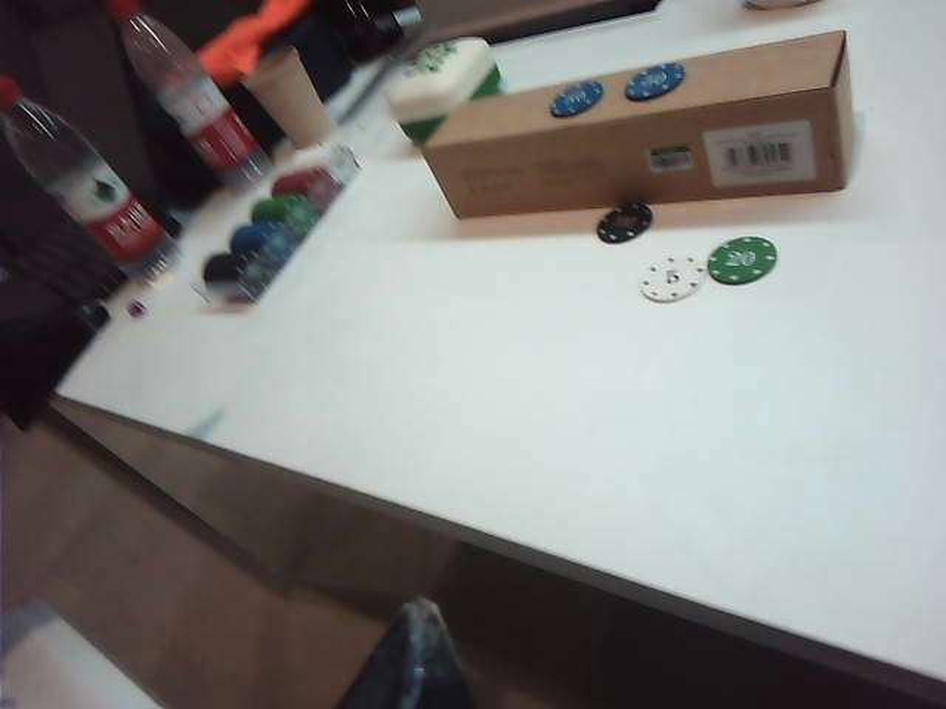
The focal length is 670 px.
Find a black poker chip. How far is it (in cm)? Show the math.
Position in the image: (623, 222)
Opposite edges: (599, 238), (649, 207)
Span in pixels = √((649 - 599)² + (238 - 207)²) = 59 px
Real span ≈ 4.0 cm
Depth = focal length × real span / span in pixels = 670 × 4.0 / 59 = 45.4 cm
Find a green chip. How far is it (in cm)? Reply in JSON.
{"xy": [741, 262], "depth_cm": 39.3}
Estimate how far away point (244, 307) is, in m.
0.623
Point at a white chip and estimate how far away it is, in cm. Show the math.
Position in the image: (674, 276)
Opposite edges: (642, 279), (704, 279)
Span in pixels = 704 - 642 = 62 px
Real span ≈ 3.7 cm
Depth = focal length × real span / span in pixels = 670 × 3.7 / 62 = 40.0 cm
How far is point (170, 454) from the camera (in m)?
1.639
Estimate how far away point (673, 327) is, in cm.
38.5
